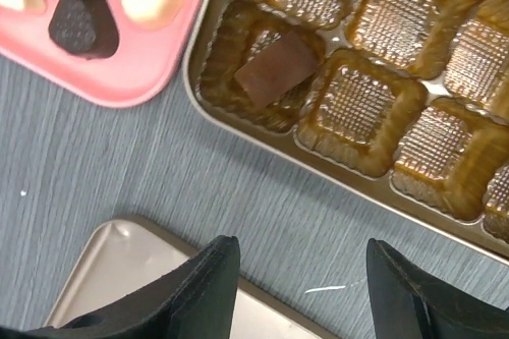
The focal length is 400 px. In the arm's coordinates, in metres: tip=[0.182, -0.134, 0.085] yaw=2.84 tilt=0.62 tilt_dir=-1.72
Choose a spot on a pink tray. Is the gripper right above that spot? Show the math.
Pink tray: at (124, 79)
Spot straight below the gripper: (316, 195)
Gap right in the image ≈ -0.099 m
Gap up in the image ≈ 0.060 m
Image right, in the arm's axes = (cos(yaw), sin(yaw)) = (cos(2.84), sin(2.84)) = (-0.955, 0.297)
Image up, in the arm's axes = (-sin(yaw), cos(yaw)) = (-0.297, -0.955)
Move = gap right × image right + gap up × image up = -0.099 × (-0.955, 0.297) + 0.060 × (-0.297, -0.955) = (0.077, -0.087) m
Goal = tip + move = (0.182, -0.134) + (0.077, -0.087) = (0.259, -0.221) m
Length of the move = √(0.077² + (-0.087)²) = 0.116 m
Lined up (within 0.02 m)? 0.116 ≥ 0.02, so no
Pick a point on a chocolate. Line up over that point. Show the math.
Chocolate: at (81, 25)
Spot straight below the gripper: (316, 195)
Gap right in the image ≈ -0.108 m
Gap up in the image ≈ 0.085 m
Image right, in the arm's axes = (cos(yaw), sin(yaw)) = (cos(2.84), sin(2.84)) = (-0.955, 0.297)
Image up, in the arm's axes = (-sin(yaw), cos(yaw)) = (-0.297, -0.955)
Move = gap right × image right + gap up × image up = -0.108 × (-0.955, 0.297) + 0.085 × (-0.297, -0.955) = (0.078, -0.113) m
Goal = tip + move = (0.182, -0.134) + (0.078, -0.113) = (0.260, -0.247) m
Length of the move = √(0.078² + (-0.113)²) = 0.137 m
Lined up already (within 0.02 m)? 0.137 ≥ 0.02, so no
